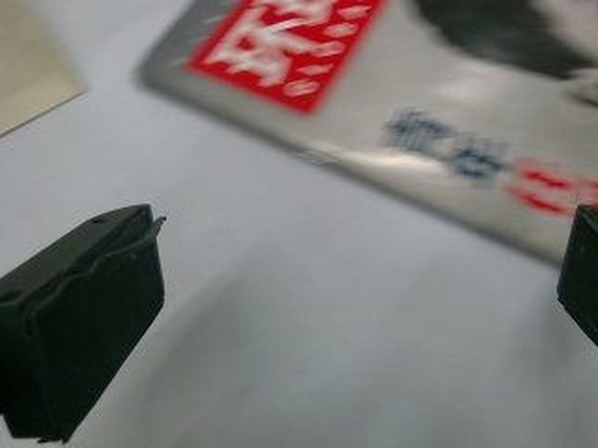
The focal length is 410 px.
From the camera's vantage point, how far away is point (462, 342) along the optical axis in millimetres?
104

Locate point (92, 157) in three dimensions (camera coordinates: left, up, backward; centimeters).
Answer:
(6.8, 2.2, -14.0)

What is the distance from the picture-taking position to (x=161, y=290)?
0.288 ft

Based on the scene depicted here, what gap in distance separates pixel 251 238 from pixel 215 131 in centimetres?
4.1

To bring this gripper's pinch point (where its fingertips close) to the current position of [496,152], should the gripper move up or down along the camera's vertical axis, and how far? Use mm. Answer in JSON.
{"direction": "up", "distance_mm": 30}

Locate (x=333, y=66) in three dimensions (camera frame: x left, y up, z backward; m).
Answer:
(-0.012, 0.056, -0.142)

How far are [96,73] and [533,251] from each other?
160 mm

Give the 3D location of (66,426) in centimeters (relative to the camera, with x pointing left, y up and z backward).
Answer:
(3.5, -3.0, -6.3)

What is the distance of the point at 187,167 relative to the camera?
0.134 metres

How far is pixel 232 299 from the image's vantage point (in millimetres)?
116

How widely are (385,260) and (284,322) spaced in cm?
3.3

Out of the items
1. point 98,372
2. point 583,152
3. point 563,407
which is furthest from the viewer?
point 583,152

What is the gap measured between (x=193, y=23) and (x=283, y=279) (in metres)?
0.107

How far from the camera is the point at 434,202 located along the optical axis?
0.391ft

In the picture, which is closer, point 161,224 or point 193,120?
point 161,224

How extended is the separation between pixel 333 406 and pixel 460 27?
5.27 inches

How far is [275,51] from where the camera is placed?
0.485 feet

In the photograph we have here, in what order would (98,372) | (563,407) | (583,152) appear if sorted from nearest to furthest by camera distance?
(98,372)
(563,407)
(583,152)

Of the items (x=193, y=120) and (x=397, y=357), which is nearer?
(x=397, y=357)

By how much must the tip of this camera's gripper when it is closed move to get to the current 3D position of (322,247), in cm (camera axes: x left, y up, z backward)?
(1.3, 0.1, -0.6)

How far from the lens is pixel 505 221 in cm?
11.4

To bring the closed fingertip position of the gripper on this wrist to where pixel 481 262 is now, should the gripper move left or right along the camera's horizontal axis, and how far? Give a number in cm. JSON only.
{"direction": "right", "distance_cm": 3.2}

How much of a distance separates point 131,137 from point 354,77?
7.8cm

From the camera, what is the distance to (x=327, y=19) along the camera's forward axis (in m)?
0.150

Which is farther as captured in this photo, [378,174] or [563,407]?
[378,174]

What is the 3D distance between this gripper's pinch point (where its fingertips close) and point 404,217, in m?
0.016

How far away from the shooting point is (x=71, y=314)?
64 mm
